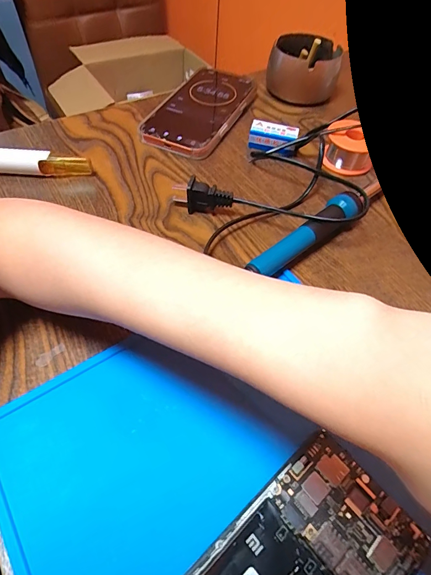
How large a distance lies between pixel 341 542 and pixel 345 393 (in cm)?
11.2

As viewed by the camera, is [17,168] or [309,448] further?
[17,168]

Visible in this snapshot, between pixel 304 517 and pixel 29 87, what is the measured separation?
1627 millimetres

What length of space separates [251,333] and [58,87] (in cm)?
98.5

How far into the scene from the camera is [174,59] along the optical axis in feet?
3.18

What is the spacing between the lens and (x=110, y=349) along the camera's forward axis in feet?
0.76

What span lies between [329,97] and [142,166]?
0.864 ft

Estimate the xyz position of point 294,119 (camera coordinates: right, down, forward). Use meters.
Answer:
(0.093, -0.199, 0.424)

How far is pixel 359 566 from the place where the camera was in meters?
0.17

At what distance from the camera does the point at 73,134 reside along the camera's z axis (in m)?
0.38

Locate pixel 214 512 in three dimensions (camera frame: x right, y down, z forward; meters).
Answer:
(0.000, 0.122, 0.194)

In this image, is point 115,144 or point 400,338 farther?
point 115,144

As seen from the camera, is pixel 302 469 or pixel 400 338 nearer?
pixel 400 338

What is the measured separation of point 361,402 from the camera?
10.7 cm

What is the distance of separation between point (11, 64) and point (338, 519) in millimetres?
1517

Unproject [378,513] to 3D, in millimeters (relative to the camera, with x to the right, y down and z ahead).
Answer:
(83, 115, 181)

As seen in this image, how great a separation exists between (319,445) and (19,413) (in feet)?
0.57

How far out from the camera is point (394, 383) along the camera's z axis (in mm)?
106

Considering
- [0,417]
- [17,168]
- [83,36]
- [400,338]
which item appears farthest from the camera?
[83,36]

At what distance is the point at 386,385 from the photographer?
10.6 cm

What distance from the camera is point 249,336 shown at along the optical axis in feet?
0.41

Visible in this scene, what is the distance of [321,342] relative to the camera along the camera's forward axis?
0.12 meters

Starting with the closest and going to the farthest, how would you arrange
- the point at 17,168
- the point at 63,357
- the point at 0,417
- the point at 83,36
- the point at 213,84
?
the point at 0,417
the point at 63,357
the point at 17,168
the point at 213,84
the point at 83,36
